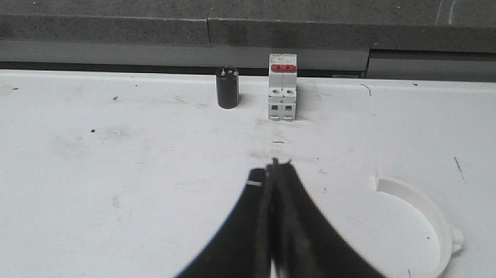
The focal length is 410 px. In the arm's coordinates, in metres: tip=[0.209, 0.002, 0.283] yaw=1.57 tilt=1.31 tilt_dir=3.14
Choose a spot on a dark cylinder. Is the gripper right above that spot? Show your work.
Dark cylinder: at (227, 87)
Spot straight below the gripper: below the image
Gap right in the image ≈ -0.059 m
Gap up in the image ≈ 0.361 m
Image right, in the arm's axes = (cos(yaw), sin(yaw)) = (cos(1.57), sin(1.57)) = (0.001, 1.000)
Image up, in the arm's axes = (-sin(yaw), cos(yaw)) = (-1.000, 0.001)
Move = gap right × image right + gap up × image up = -0.059 × (0.001, 1.000) + 0.361 × (-1.000, 0.001) = (-0.361, -0.059) m
Goal = tip + move = (0.209, 0.002) + (-0.361, -0.059) = (-0.152, -0.057) m
Length of the move = √((-0.361)² + (-0.059)²) = 0.366 m
Lined up (within 0.02 m)? 0.366 ≥ 0.02, so no
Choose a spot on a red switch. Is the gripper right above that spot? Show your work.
Red switch: at (282, 87)
Spot straight below the gripper: below the image
Gap right in the image ≈ 0.012 m
Gap up in the image ≈ 0.348 m
Image right, in the arm's axes = (cos(yaw), sin(yaw)) = (cos(1.57), sin(1.57)) = (0.001, 1.000)
Image up, in the arm's axes = (-sin(yaw), cos(yaw)) = (-1.000, 0.001)
Move = gap right × image right + gap up × image up = 0.012 × (0.001, 1.000) + 0.348 × (-1.000, 0.001) = (-0.348, 0.012) m
Goal = tip + move = (0.209, 0.002) + (-0.348, 0.012) = (-0.139, 0.014) m
Length of the move = √((-0.348)² + 0.012²) = 0.348 m
Lined up (within 0.02 m)? 0.348 ≥ 0.02, so no
